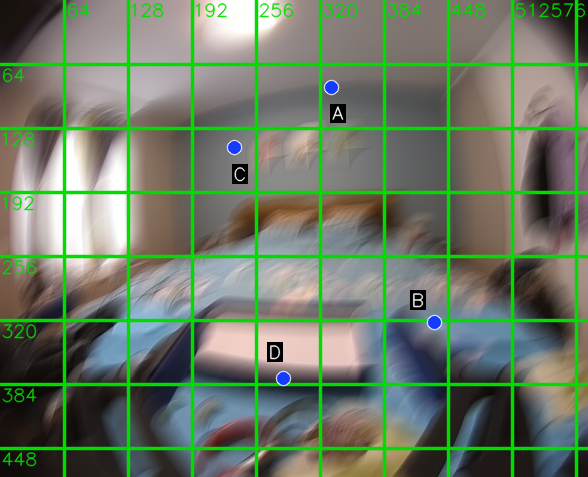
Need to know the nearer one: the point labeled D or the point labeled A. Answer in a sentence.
Of the point labeled D and the point labeled A, the camera is closer to the point labeled D.

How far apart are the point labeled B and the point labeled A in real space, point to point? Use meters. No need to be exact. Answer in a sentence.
As the crow flies, the point labeled B to the point labeled A is 2.7 m.

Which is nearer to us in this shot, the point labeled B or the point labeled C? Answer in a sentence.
In the comparison between the point labeled B and the point labeled C, the closer to the camera is the point labeled B.

